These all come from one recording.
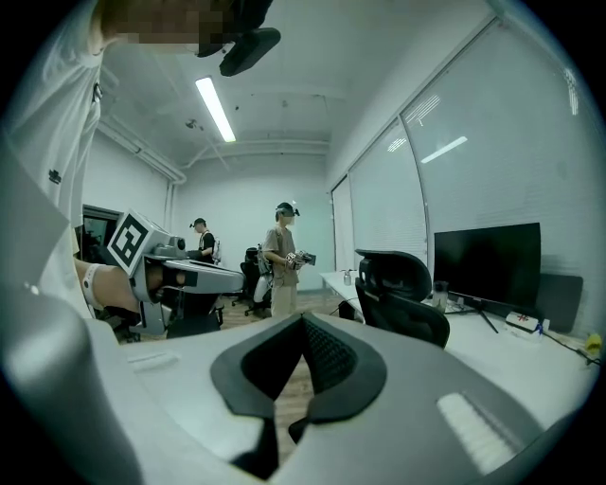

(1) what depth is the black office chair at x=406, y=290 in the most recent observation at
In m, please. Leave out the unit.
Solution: 0.37
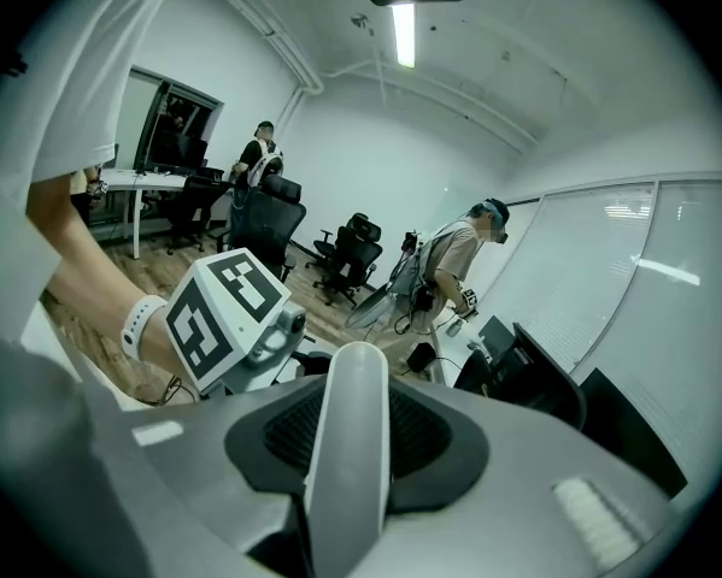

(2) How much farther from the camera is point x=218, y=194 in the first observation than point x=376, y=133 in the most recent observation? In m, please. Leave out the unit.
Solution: 0.59
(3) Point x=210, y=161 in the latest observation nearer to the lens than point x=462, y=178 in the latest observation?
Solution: yes
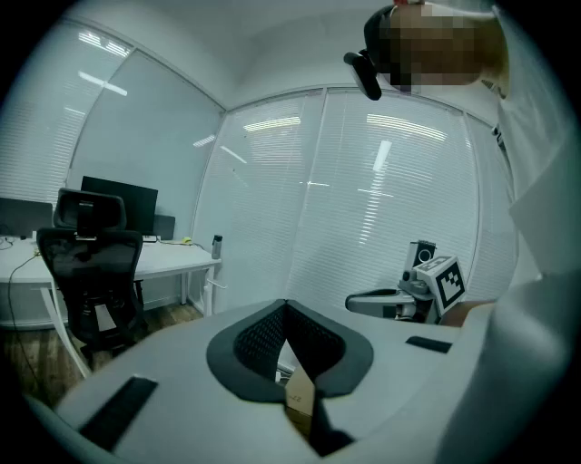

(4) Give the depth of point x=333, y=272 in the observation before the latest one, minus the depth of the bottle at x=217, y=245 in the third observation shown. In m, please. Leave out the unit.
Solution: 1.17
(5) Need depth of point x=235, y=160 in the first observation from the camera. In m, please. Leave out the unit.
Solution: 3.08
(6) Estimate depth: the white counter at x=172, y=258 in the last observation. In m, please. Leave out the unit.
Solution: 0.81
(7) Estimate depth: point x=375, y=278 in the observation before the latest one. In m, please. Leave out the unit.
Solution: 3.25
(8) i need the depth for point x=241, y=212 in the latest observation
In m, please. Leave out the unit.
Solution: 1.09
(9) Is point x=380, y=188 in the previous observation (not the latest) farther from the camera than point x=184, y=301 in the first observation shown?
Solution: yes
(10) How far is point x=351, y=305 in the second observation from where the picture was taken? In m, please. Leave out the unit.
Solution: 2.63
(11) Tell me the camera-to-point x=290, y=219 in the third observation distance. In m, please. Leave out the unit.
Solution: 0.92
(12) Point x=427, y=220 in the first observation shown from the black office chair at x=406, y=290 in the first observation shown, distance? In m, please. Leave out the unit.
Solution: 0.91
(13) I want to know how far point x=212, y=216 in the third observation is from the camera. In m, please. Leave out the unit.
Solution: 1.24
